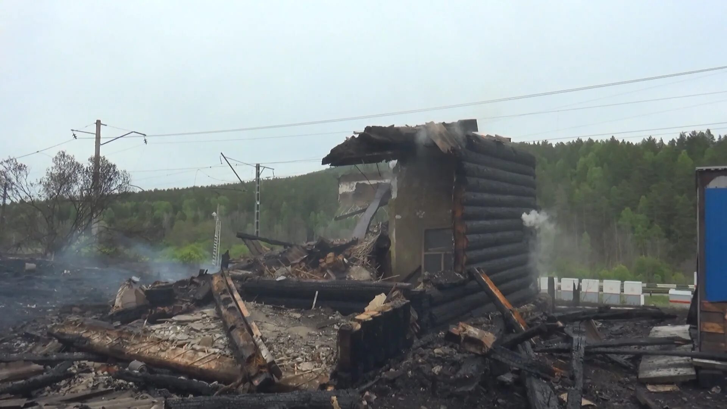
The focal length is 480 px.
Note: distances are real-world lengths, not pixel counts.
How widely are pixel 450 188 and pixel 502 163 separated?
1991 millimetres

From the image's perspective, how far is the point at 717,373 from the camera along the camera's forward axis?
5773 millimetres

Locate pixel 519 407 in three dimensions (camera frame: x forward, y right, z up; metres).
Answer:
(5.56, 1.79, -2.34)

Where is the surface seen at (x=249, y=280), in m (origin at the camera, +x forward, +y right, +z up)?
(10.45, -2.47, -1.65)

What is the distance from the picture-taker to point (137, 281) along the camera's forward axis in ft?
38.2

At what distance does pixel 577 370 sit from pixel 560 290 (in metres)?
14.6

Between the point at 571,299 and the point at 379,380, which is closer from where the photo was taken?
the point at 379,380

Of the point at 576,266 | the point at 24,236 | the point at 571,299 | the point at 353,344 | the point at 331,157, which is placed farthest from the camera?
the point at 576,266

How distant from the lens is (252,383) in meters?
5.77

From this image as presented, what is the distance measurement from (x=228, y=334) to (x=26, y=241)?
21.8 m

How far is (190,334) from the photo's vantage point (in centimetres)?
795

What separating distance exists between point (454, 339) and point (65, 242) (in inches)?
898

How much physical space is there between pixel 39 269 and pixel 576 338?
19.5m

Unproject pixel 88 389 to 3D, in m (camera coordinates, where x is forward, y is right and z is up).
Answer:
(6.36, -3.62, -2.43)

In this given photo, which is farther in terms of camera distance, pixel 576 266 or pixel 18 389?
pixel 576 266

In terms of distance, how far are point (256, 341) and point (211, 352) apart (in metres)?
0.92

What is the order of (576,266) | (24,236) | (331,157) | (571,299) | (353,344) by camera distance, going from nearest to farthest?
(353,344) < (331,157) < (571,299) < (24,236) < (576,266)

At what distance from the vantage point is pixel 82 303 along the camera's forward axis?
1294cm

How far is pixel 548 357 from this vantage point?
23.7ft

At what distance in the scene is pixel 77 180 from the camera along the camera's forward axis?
23547 mm

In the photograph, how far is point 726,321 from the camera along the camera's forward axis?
20.3ft

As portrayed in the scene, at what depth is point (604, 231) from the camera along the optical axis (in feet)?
117

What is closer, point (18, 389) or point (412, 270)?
point (18, 389)
